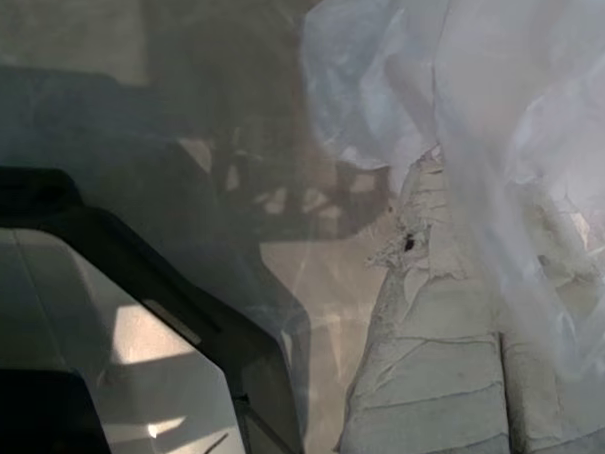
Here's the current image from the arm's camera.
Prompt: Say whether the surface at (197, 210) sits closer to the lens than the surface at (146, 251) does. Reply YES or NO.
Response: NO.

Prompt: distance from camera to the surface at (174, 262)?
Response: About 0.690 metres.

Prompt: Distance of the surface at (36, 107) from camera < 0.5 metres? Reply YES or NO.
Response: NO.

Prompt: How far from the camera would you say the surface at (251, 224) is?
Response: About 0.670 metres.

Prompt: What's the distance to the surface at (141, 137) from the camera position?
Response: About 0.671 metres.

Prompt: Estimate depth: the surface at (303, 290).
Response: About 0.674 metres.

